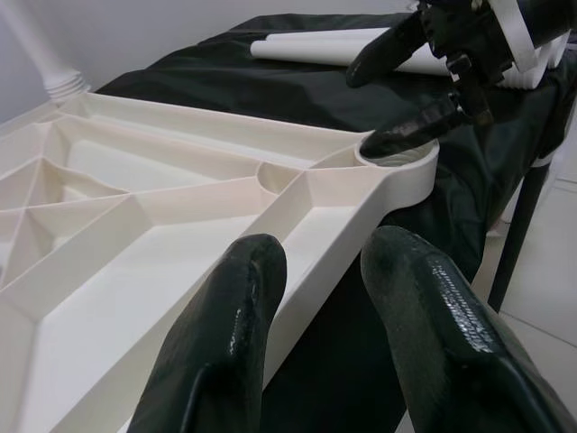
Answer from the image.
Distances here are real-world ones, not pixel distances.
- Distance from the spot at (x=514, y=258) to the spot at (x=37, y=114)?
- About 84.0 centimeters apart.
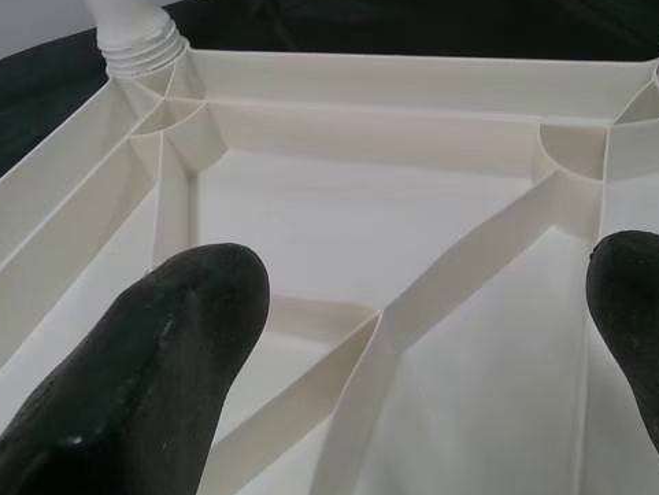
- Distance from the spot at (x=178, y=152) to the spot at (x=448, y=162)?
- About 14.3 centimeters apart.
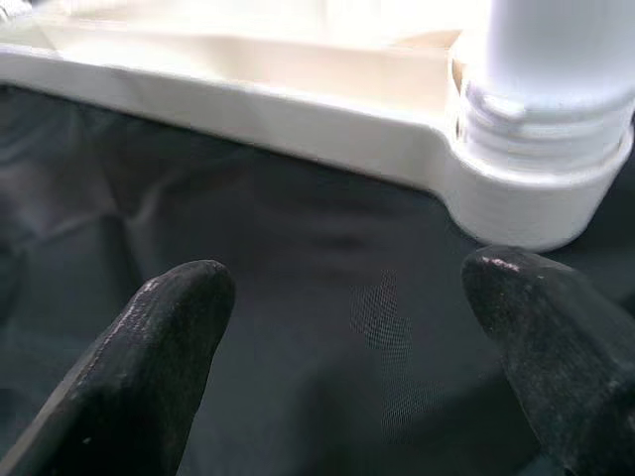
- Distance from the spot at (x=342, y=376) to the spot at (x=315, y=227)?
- About 7.4 centimeters apart.
